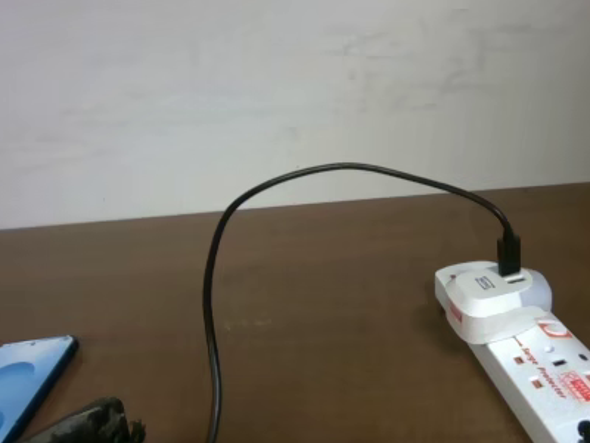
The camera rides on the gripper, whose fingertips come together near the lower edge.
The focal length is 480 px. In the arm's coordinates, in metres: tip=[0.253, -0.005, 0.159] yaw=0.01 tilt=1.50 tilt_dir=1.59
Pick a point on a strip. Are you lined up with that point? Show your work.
Strip: pixel (555, 381)
Spot straight below the gripper: below the picture
Offset right in the picture ~ 0.100 m
Offset up in the picture ~ 0.148 m
Picture right, in the arm's axes = (cos(yaw), sin(yaw)) = (cos(0.01), sin(0.01)) = (1.000, 0.010)
Picture up, in the arm's axes = (-sin(yaw), cos(yaw)) = (-0.010, 1.000)
Move = offset right * picture right + offset up * picture up = 0.100 * (1.000, 0.010) + 0.148 * (-0.010, 1.000) = (0.099, 0.149) m
Target = tip + move = (0.253, -0.005) + (0.099, 0.149) = (0.352, 0.144) m
Length of the move = sqrt(0.099**2 + 0.149**2) = 0.179 m
Lined up (within 0.02 m)? 0.179 >= 0.02, so no
